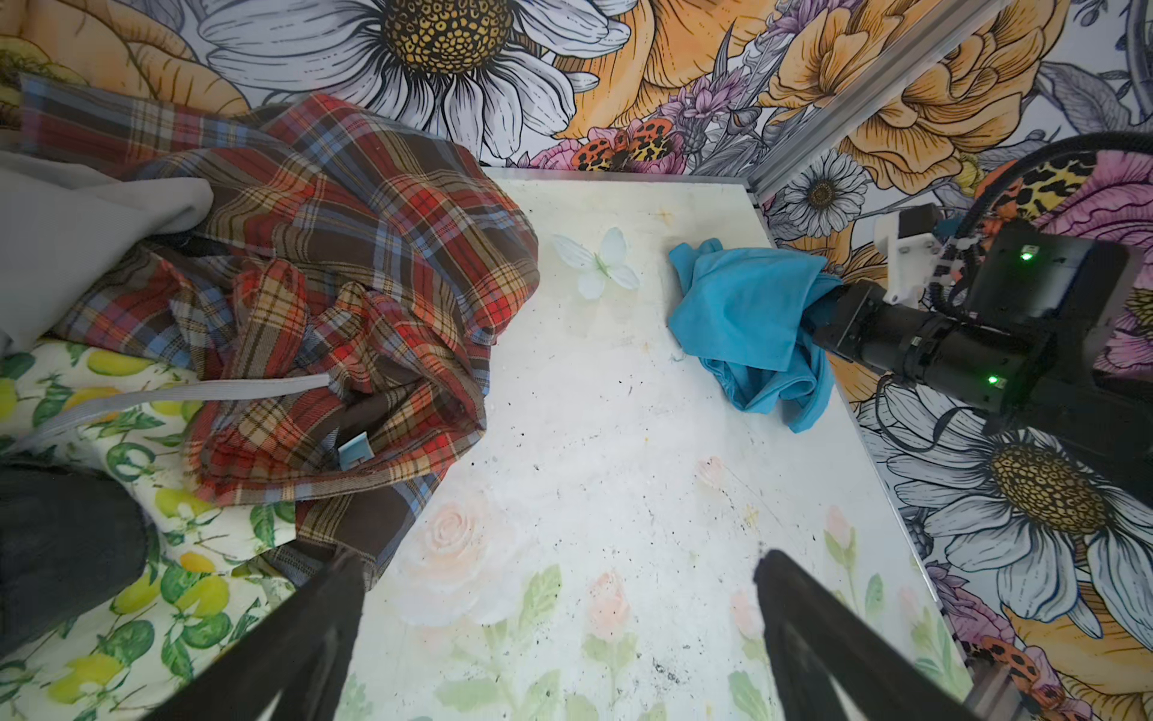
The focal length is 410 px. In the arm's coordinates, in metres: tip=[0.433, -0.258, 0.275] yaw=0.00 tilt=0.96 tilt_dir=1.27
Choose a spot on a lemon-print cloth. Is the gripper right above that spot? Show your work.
Lemon-print cloth: at (142, 441)
Spot straight below the gripper: (425, 558)
Error right in the picture ≈ -0.156 m
Error up in the picture ≈ 0.055 m
Picture right, in the arm's axes = (cos(yaw), sin(yaw)) = (cos(0.00), sin(0.00)) = (1.000, 0.000)
Picture up, in the arm's axes = (-sin(yaw), cos(yaw)) = (0.000, 1.000)
Move = error right × picture right + error up × picture up = -0.156 × (1.000, 0.000) + 0.055 × (0.000, 1.000) = (-0.156, 0.055) m
New position = tip + move = (0.433, -0.258) + (-0.156, 0.055) = (0.277, -0.203) m
Length of the move = √((-0.156)² + 0.055²) = 0.165 m
Lined up (within 0.02 m)? 0.165 ≥ 0.02, so no
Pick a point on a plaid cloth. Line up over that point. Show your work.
Plaid cloth: at (354, 266)
Spot straight below the gripper: (425, 558)
Error right in the picture ≈ -0.079 m
Error up in the picture ≈ 0.175 m
Picture right, in the arm's axes = (cos(yaw), sin(yaw)) = (cos(0.00), sin(0.00)) = (1.000, 0.000)
Picture up, in the arm's axes = (-sin(yaw), cos(yaw)) = (0.000, 1.000)
Move = error right × picture right + error up × picture up = -0.079 × (1.000, 0.000) + 0.175 × (0.000, 1.000) = (-0.079, 0.175) m
New position = tip + move = (0.433, -0.258) + (-0.079, 0.175) = (0.354, -0.083) m
Length of the move = √((-0.079)² + 0.175²) = 0.192 m
Already lined up (within 0.02 m)? 0.192 ≥ 0.02, so no
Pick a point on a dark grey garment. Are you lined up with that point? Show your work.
Dark grey garment: at (81, 499)
Spot straight below the gripper: (425, 558)
Error right in the picture ≈ -0.168 m
Error up in the picture ≈ 0.028 m
Picture right, in the arm's axes = (cos(yaw), sin(yaw)) = (cos(0.00), sin(0.00)) = (1.000, 0.000)
Picture up, in the arm's axes = (-sin(yaw), cos(yaw)) = (0.000, 1.000)
Move = error right × picture right + error up × picture up = -0.168 × (1.000, 0.000) + 0.028 × (0.000, 1.000) = (-0.168, 0.028) m
New position = tip + move = (0.433, -0.258) + (-0.168, 0.028) = (0.265, -0.230) m
Length of the move = √((-0.168)² + 0.028²) = 0.170 m
Lined up (within 0.02 m)? 0.170 ≥ 0.02, so no
